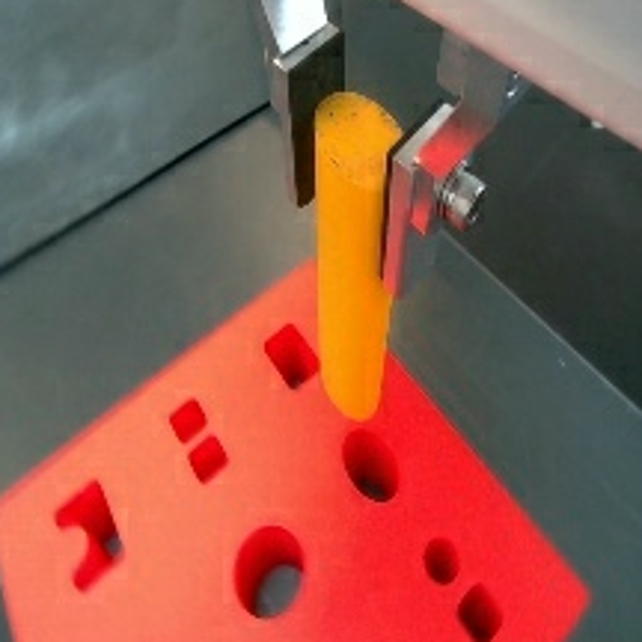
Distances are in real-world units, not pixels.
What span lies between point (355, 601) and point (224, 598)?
0.214 feet

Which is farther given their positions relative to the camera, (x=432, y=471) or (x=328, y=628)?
(x=432, y=471)

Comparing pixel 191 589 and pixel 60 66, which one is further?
pixel 60 66

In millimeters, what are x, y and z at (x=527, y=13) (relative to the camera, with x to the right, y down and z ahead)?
(29, -33, 64)

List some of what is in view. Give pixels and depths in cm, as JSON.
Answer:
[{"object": "red block", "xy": [263, 548], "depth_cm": 26.2}]

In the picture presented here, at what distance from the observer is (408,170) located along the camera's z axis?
0.112m

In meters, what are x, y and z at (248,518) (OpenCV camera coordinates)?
(-0.039, 0.080, 0.251)

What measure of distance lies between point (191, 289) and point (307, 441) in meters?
0.181

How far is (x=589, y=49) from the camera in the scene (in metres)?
0.060

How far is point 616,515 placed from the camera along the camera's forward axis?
0.285 metres

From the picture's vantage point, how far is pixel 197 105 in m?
0.491

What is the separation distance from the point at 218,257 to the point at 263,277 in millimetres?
47

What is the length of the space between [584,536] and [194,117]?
447mm

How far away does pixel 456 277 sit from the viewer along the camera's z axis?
38.7 cm

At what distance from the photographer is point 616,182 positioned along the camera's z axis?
28.8 cm

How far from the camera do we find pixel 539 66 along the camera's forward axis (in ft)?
0.218

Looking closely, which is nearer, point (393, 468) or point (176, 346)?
point (393, 468)

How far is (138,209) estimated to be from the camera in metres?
0.455
